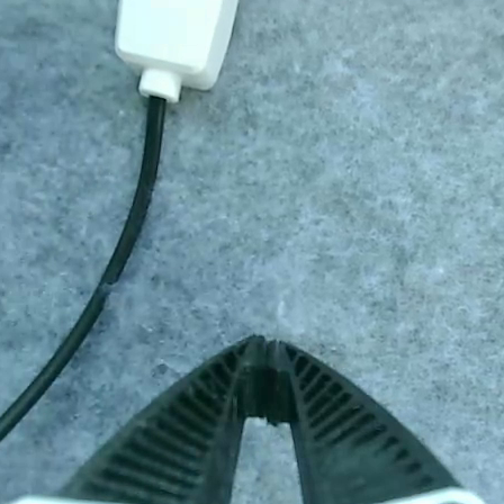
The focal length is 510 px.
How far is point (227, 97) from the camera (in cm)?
16.1
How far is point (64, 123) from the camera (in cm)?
15.9
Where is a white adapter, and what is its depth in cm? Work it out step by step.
Location: (173, 35)
Edge pixels: (116, 46), (227, 46)
Span in the image = 227 - 116 = 111 px
Physical span ≈ 3.2 cm
Distance = focal length * physical span / span in the image = 510 * 3.2 / 111 = 14.7 cm
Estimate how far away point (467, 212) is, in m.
0.156
